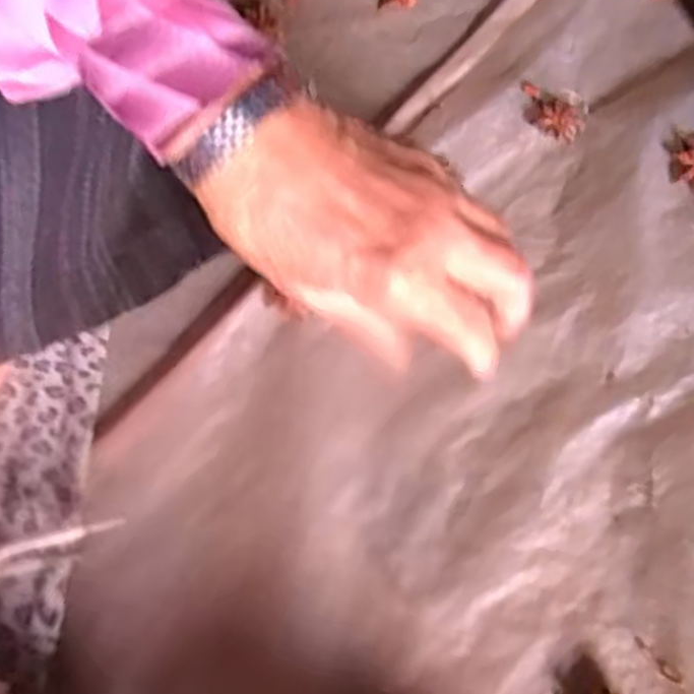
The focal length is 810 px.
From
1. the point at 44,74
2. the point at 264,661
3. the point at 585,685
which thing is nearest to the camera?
the point at 44,74

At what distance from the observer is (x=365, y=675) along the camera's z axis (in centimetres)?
38.6

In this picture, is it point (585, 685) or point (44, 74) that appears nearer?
point (44, 74)

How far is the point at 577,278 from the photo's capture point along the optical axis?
0.40 metres

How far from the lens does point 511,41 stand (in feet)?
1.43

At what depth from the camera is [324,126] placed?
0.29m

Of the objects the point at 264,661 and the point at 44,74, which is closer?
the point at 44,74

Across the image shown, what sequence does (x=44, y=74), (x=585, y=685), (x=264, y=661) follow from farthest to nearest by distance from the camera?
1. (x=264, y=661)
2. (x=585, y=685)
3. (x=44, y=74)

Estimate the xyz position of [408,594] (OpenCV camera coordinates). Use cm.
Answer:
(3.1, 10.7, 38.2)

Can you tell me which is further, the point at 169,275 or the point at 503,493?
the point at 169,275

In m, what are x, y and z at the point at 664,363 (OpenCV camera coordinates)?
(0.156, 0.007, 0.381)

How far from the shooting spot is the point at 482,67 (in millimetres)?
434

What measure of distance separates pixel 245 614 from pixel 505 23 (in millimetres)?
337

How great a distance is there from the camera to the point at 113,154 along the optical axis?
1.365 feet

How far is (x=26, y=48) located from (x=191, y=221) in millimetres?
163

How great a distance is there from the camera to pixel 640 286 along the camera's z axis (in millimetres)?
390

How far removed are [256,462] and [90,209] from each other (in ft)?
0.49

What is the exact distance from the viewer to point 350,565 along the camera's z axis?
0.39 m

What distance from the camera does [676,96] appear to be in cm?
40.5

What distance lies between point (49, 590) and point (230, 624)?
80 mm

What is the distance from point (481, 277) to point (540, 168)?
13.6cm

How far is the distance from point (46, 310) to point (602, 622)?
29.8cm

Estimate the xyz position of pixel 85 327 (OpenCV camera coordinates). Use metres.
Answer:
(-0.126, -0.014, 0.432)
